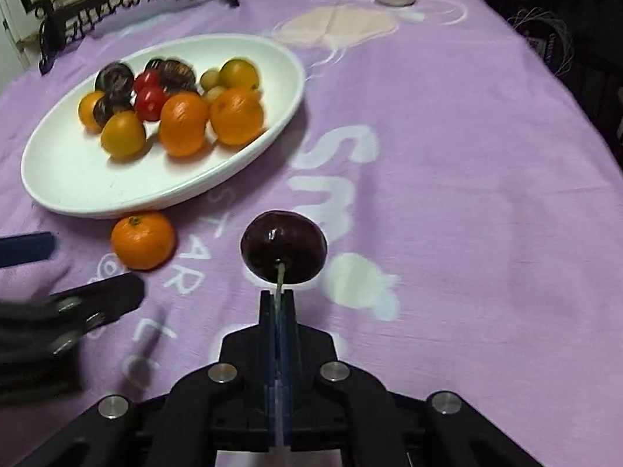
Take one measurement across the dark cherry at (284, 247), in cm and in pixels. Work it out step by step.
Physical size ≈ 3.1 cm
Endpoints: (240, 243), (326, 251)
Size in the image = √((326 - 240)² + (251 - 243)²) = 86 px
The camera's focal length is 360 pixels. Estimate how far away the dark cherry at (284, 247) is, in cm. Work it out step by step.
Depth = focal length × physical size / size in the image = 360 × 3.1 / 86 = 13.0 cm
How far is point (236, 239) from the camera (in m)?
0.21
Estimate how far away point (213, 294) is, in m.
0.19
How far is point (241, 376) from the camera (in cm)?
7.9
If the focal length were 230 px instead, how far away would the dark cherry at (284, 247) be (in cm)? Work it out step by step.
Depth = focal length × physical size / size in the image = 230 × 3.1 / 86 = 8.3 cm
